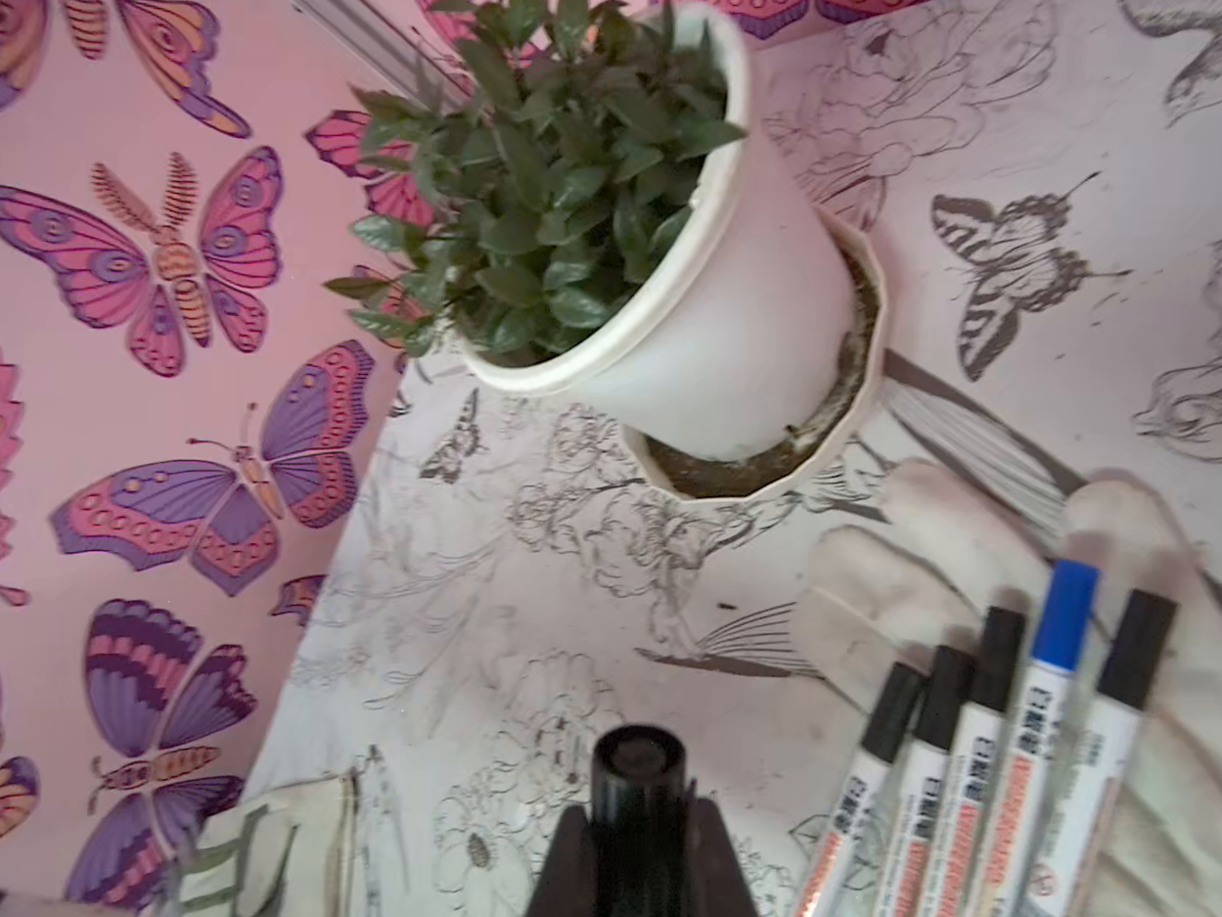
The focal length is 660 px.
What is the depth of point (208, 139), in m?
0.572
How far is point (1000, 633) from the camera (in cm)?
23.8
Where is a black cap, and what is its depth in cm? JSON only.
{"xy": [1143, 629], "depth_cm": 20.7}
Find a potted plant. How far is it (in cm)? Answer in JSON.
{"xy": [627, 262], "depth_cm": 24.7}
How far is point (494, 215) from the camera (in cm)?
23.5
